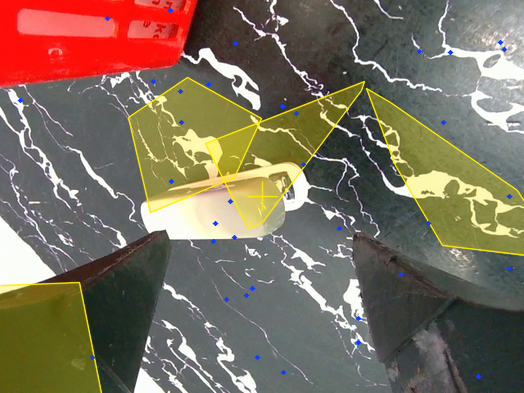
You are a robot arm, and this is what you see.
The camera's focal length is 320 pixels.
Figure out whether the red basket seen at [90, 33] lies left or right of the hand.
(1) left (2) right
1
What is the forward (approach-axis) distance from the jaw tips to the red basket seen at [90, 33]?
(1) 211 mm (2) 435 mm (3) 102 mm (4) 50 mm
4
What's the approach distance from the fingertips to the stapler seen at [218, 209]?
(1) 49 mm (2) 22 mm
2
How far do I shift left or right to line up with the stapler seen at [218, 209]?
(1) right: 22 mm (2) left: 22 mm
2
